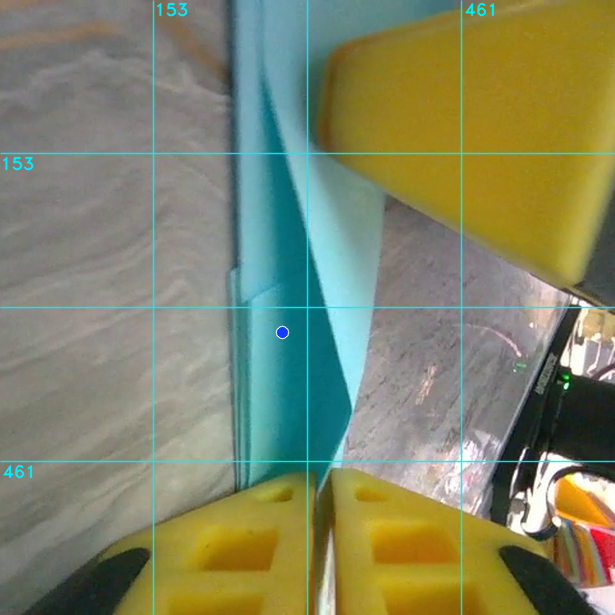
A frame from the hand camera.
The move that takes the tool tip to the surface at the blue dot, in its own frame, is 1 centimeter left, 3 centimeters up and 0 centimeters forward.
